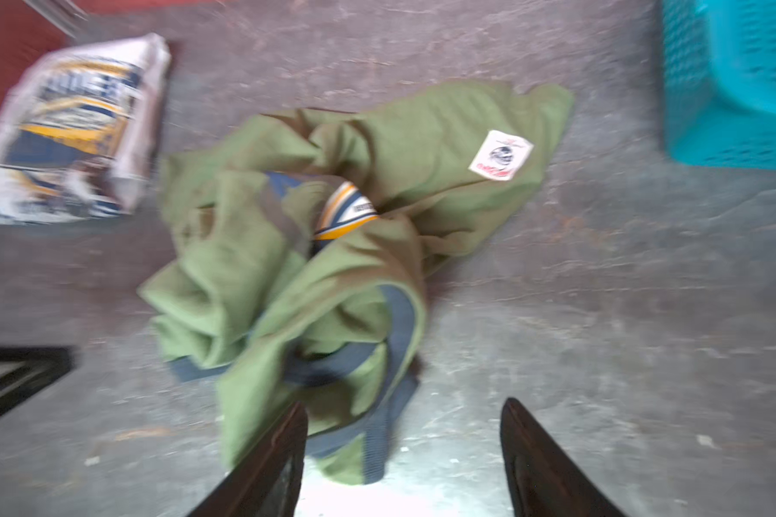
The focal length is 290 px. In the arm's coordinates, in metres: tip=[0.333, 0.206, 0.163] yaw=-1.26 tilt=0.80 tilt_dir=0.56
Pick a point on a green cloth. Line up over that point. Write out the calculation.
Green cloth: at (245, 295)
Going straight down, the gripper lands at: (442, 376)
Error right in the picture ≈ -0.106 m
Error up in the picture ≈ 0.050 m
Picture right, in the arm's axes = (cos(yaw), sin(yaw)) = (cos(-1.26), sin(-1.26)) = (0.306, -0.952)
Picture up, in the arm's axes = (-sin(yaw), cos(yaw)) = (0.952, 0.306)
Move = error right * picture right + error up * picture up = -0.106 * (0.306, -0.952) + 0.050 * (0.952, 0.306) = (0.015, 0.116) m
New position = tip + move = (0.333, 0.206) + (0.015, 0.116) = (0.348, 0.322) m
Distance to move = sqrt(0.015^2 + 0.116^2) = 0.117 m
Lined up before the move (within 0.02 m)? 0.117 >= 0.02, so no
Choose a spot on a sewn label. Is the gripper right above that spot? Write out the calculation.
Sewn label: at (504, 151)
Going straight down, the gripper lands at: (442, 376)
Error right in the picture ≈ 0.067 m
Error up in the picture ≈ 0.185 m
Picture right, in the arm's axes = (cos(yaw), sin(yaw)) = (cos(-1.26), sin(-1.26)) = (0.306, -0.952)
Picture up, in the arm's axes = (-sin(yaw), cos(yaw)) = (0.952, 0.306)
Move = error right * picture right + error up * picture up = 0.067 * (0.306, -0.952) + 0.185 * (0.952, 0.306) = (0.197, -0.007) m
New position = tip + move = (0.333, 0.206) + (0.197, -0.007) = (0.530, 0.199) m
Distance to move = sqrt(0.197^2 + (-0.007)^2) = 0.197 m
Lined up (within 0.02 m)? 0.197 >= 0.02, so no
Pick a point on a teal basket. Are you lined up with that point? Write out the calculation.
Teal basket: at (739, 47)
Going straight down, the gripper lands at: (442, 376)
Error right in the picture ≈ 0.168 m
Error up in the picture ≈ 0.158 m
Picture right, in the arm's axes = (cos(yaw), sin(yaw)) = (cos(-1.26), sin(-1.26)) = (0.306, -0.952)
Picture up, in the arm's axes = (-sin(yaw), cos(yaw)) = (0.952, 0.306)
Move = error right * picture right + error up * picture up = 0.168 * (0.306, -0.952) + 0.158 * (0.952, 0.306) = (0.202, -0.112) m
New position = tip + move = (0.333, 0.206) + (0.202, -0.112) = (0.535, 0.094) m
Distance to move = sqrt(0.202^2 + (-0.112)^2) = 0.231 m
Lined up (within 0.02 m)? 0.231 >= 0.02, so no
